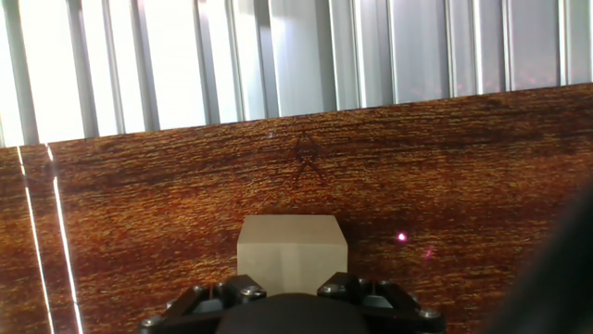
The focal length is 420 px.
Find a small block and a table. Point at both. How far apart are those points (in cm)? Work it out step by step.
Small block: at (291, 252), depth ≈ 19.4 cm
Table: at (445, 176), depth ≈ 28.8 cm
Gap across the image ≈ 10.9 cm
Depth gap = 28.8 − 19.4 = 9.4 cm
Total distance = √(gap across the image² + depth gap²) = √(10.9² + 9.4²) = 14.4 cm
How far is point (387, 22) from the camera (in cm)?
28.1
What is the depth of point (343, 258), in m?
0.194
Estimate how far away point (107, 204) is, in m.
0.282
